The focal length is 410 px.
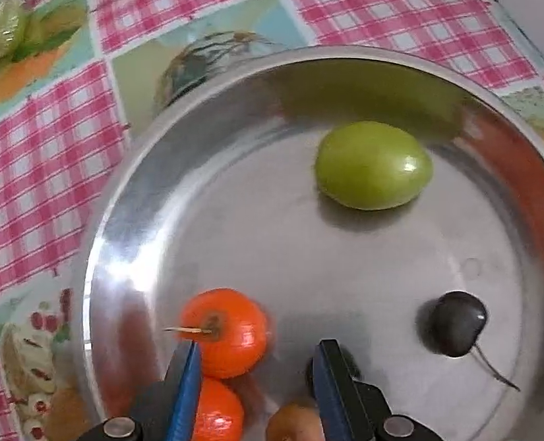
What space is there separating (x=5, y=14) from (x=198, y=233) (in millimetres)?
230

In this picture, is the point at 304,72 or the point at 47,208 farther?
the point at 47,208

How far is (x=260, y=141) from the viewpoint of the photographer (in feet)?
0.655

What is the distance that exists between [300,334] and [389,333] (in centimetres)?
4.1

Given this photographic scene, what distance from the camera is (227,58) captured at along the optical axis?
22.4cm

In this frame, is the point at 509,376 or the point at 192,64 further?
the point at 192,64

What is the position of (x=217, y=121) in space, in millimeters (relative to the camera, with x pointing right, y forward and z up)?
(-26, 188, 47)

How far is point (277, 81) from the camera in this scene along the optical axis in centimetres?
18.5

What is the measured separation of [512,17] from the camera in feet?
0.699

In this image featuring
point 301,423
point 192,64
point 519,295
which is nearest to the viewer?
point 301,423

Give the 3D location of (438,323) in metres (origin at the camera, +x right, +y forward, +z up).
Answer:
(0.069, 0.154, -0.042)

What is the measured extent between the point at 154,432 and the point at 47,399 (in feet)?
0.514

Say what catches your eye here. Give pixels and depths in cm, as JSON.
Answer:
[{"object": "steel bowl", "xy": [124, 218], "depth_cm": 17.7}]

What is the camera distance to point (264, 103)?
191mm

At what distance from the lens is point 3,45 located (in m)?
0.239

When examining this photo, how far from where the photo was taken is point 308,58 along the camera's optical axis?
7.09 inches

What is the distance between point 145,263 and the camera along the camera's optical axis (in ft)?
0.610

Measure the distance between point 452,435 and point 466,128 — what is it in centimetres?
14.5
